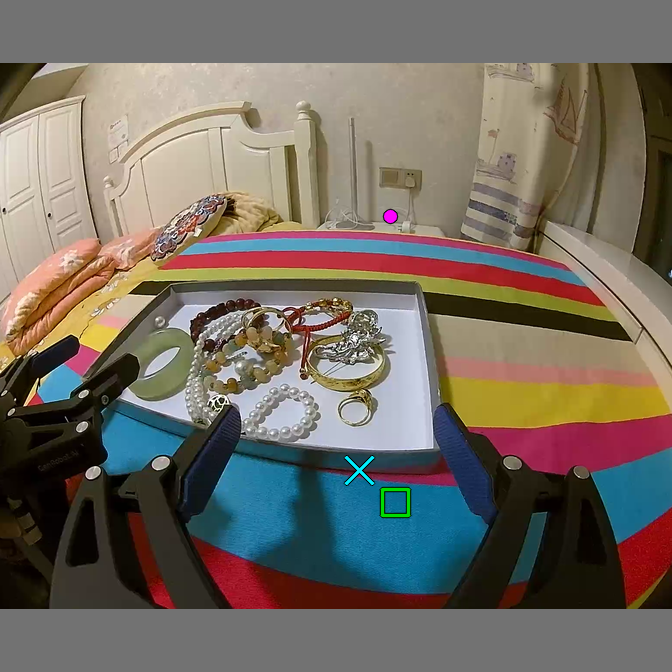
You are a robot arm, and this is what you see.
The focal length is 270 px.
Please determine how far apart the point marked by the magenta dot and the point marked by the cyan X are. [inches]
44.3
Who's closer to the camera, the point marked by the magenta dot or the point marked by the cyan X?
point marked by the cyan X
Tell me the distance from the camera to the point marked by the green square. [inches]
4.8
